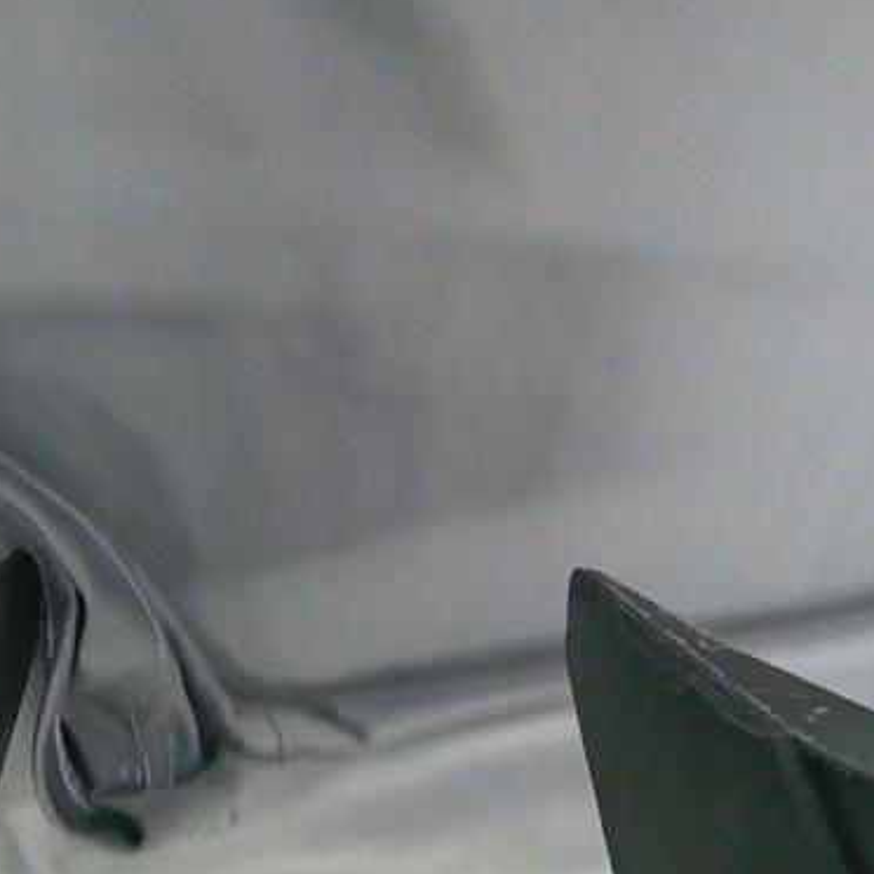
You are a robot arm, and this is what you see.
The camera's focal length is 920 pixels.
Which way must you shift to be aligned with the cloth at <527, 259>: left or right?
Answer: Right.
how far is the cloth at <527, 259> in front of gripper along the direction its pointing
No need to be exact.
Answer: 4 centimetres.
